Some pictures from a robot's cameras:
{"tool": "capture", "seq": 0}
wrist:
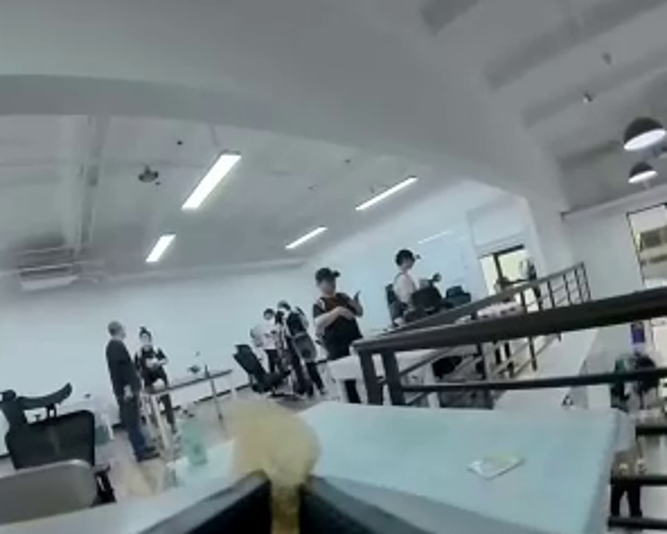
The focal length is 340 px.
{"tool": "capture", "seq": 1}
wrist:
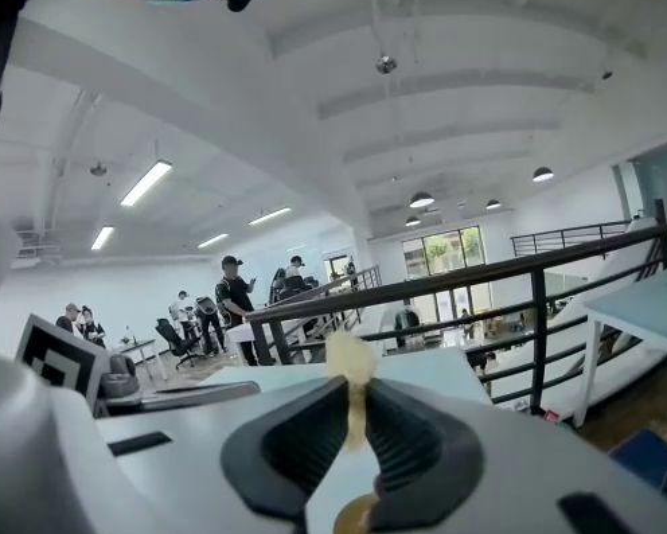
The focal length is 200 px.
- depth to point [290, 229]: 5.3 metres.
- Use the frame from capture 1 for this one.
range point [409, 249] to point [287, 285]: 4.4 metres.
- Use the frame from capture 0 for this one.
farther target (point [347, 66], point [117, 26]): Point [347, 66].
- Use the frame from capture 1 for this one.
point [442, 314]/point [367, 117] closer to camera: Point [367, 117].
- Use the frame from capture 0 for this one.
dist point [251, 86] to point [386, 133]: 0.9 metres.
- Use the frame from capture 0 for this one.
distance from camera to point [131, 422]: 3.3 metres.
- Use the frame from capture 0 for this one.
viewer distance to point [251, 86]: 1.4 metres.
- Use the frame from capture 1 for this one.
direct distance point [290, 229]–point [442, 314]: 5.7 metres.
